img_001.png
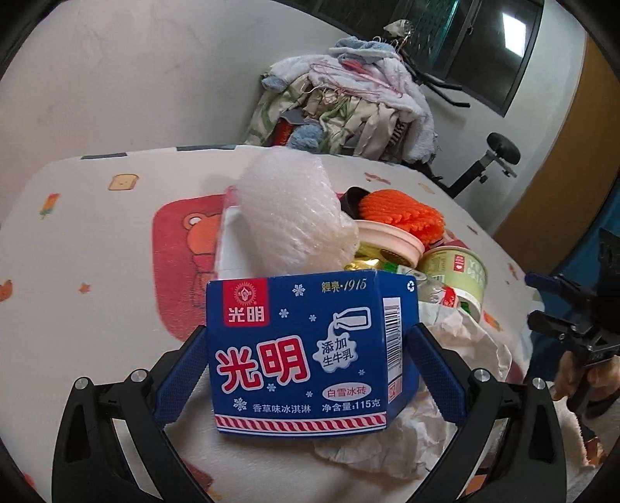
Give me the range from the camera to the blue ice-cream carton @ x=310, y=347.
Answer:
3.8 in
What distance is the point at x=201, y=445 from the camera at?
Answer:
3.9 in
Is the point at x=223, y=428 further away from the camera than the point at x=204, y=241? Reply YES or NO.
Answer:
NO
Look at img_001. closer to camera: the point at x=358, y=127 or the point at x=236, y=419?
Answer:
the point at x=236, y=419
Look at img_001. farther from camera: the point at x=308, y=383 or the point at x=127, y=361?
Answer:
the point at x=127, y=361
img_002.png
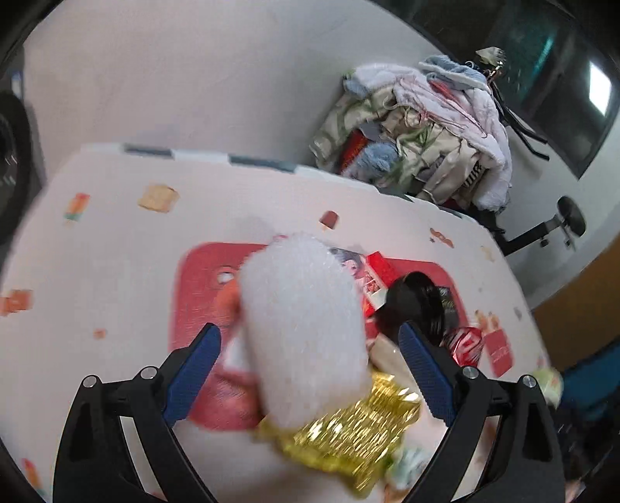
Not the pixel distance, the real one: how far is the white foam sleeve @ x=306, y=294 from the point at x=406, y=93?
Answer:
35.2 in
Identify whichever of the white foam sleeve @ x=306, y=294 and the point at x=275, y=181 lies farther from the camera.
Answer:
the point at x=275, y=181
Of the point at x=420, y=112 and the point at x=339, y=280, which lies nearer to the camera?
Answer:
the point at x=339, y=280
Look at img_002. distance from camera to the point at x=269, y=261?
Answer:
6.1 in
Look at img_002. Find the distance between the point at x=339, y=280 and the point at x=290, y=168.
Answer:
10.9 in
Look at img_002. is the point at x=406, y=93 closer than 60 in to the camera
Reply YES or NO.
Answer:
YES
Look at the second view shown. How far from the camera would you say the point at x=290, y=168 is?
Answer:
14.4 in
